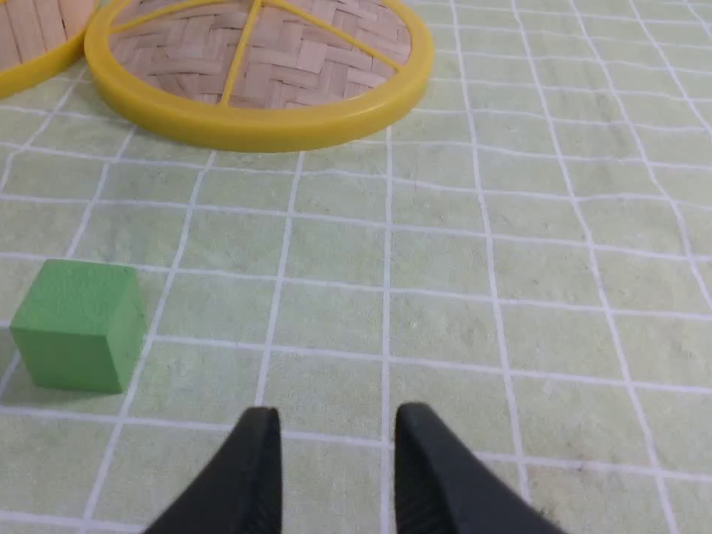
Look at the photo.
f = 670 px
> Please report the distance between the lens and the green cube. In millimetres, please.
232
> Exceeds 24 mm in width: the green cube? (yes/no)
Yes.
